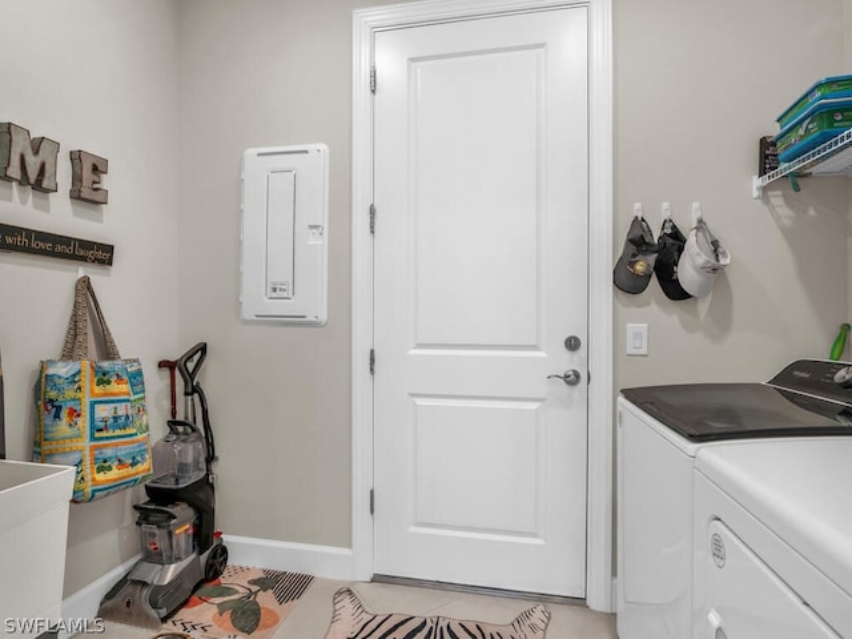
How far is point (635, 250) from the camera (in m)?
1.823
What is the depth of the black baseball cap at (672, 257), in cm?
180.1
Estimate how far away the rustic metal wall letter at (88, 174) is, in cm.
176.7
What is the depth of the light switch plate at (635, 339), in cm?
186.4
